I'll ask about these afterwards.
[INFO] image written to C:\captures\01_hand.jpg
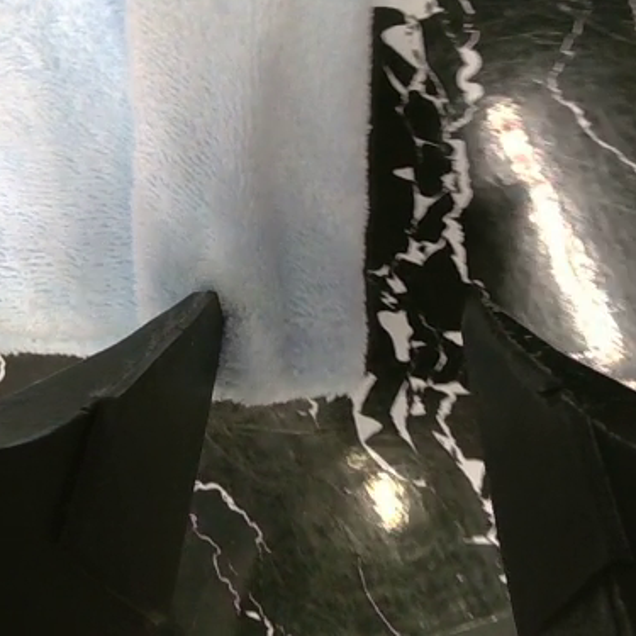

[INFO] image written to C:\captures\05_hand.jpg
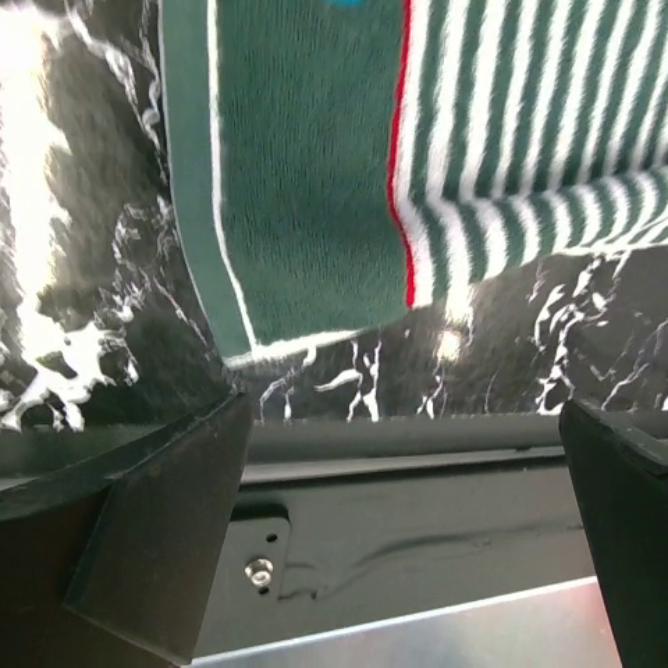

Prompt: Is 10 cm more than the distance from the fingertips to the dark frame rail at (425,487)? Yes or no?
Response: No.

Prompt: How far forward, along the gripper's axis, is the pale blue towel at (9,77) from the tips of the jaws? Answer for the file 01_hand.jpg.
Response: 4.7 cm.

